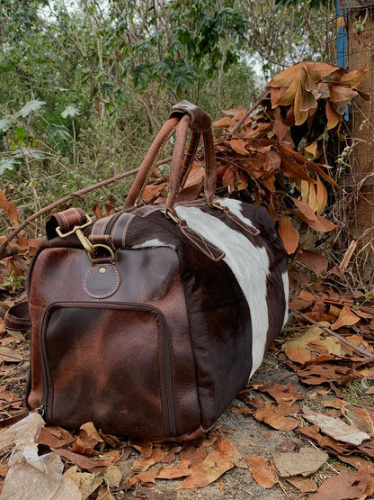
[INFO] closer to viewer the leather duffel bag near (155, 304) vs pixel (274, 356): the leather duffel bag near (155, 304)
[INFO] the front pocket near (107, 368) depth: 39.6 inches
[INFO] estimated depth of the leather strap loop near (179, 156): 43.1 inches
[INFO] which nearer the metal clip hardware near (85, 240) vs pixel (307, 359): the metal clip hardware near (85, 240)
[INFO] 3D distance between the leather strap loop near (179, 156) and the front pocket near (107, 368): 12.5 inches
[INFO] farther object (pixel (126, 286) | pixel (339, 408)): pixel (339, 408)
